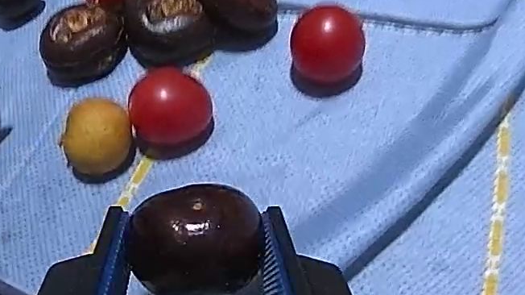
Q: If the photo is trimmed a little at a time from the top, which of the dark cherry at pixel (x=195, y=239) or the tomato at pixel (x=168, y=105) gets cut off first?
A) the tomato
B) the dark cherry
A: A)
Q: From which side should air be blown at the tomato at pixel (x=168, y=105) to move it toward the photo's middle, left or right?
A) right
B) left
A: B)
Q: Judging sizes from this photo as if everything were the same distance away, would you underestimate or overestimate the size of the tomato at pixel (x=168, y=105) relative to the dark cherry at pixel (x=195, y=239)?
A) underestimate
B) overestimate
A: A)
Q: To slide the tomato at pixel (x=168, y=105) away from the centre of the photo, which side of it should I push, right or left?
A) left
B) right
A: B)
